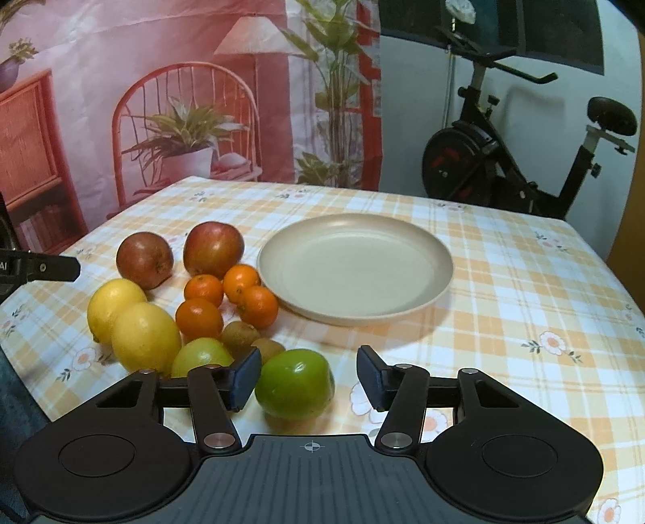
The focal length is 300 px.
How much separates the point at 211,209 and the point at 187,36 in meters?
0.510

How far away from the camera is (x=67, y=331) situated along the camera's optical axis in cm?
24.8

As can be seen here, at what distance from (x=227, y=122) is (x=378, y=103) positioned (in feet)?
1.866

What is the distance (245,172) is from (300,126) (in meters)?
0.227

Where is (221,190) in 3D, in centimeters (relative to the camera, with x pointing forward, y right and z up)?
(57.4, -17.8, 18.7)

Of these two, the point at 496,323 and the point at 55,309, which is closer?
the point at 496,323

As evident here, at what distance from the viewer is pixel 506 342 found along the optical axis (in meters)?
0.212

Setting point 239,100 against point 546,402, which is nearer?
point 546,402

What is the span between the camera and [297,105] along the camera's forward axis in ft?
2.615

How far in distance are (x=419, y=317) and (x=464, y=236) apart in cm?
18.9

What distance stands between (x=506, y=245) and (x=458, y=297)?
0.531 feet

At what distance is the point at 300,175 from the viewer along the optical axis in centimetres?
93.0

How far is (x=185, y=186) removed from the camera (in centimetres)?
61.7

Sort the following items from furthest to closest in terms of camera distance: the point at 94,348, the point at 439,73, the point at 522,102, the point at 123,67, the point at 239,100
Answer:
the point at 439,73 > the point at 522,102 > the point at 239,100 > the point at 123,67 > the point at 94,348

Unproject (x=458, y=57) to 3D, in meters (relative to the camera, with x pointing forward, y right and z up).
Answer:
(1.163, 0.827, 1.249)

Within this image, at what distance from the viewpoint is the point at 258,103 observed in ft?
2.397

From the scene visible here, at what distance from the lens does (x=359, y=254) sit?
1.081 feet

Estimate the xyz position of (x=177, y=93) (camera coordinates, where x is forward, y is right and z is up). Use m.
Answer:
(0.591, -0.330, 0.472)

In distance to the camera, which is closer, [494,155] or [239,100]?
[239,100]

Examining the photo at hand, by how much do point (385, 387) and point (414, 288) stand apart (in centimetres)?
19.9

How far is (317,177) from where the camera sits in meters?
0.965

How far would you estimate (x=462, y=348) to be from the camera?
8.47 inches

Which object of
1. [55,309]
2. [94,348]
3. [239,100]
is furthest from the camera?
[239,100]
